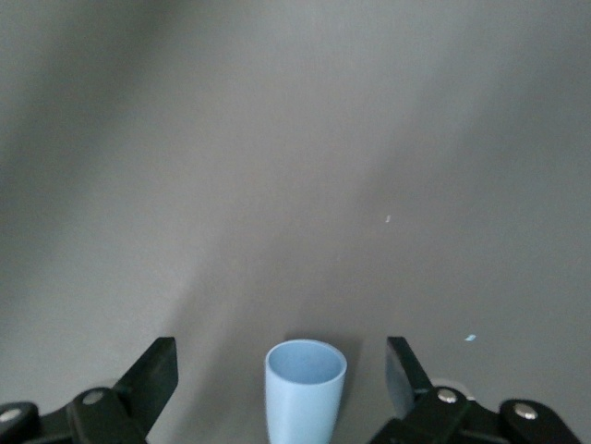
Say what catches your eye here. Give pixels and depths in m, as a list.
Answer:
- cup [305,393]: 0.315 m

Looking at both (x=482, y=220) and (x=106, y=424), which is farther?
(x=482, y=220)

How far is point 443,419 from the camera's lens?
94 millimetres

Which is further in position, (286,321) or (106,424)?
(286,321)

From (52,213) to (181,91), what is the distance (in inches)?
7.67

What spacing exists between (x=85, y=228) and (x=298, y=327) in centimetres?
25.6

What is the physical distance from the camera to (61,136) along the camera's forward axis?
37.9 centimetres

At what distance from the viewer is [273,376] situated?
32.0cm

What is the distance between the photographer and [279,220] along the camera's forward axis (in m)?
0.38

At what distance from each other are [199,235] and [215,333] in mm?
109

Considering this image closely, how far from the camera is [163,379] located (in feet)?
0.45

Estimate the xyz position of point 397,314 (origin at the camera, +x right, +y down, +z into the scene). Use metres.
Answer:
(0.106, 0.097, 0.380)

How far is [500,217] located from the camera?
0.37 m

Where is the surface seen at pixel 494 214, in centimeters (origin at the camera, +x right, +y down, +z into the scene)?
(20.3, -1.0, 36.6)

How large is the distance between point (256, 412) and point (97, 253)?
0.812 feet

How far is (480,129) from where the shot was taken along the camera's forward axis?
35.9cm

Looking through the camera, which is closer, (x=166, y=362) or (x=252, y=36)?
(x=166, y=362)

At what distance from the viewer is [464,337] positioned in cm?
37.8
